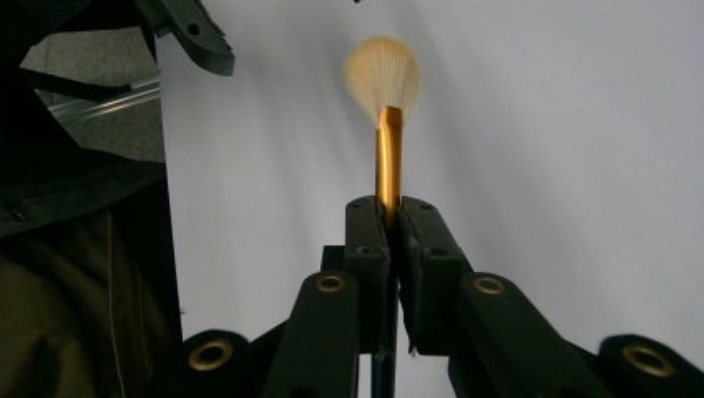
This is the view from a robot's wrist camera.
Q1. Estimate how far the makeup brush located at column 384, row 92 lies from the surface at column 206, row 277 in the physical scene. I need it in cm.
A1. Roughly 18.5cm.

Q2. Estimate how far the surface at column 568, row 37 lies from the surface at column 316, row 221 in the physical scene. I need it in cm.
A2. Roughly 23.4cm.

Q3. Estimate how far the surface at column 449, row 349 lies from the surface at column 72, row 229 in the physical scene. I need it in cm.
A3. Roughly 36.7cm.

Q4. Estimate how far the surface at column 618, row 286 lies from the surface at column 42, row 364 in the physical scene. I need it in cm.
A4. Roughly 37.7cm.

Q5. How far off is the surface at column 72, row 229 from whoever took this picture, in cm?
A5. I'd say 32.2cm.

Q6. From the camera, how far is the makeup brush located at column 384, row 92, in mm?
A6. The makeup brush located at column 384, row 92 sits about 88mm away.

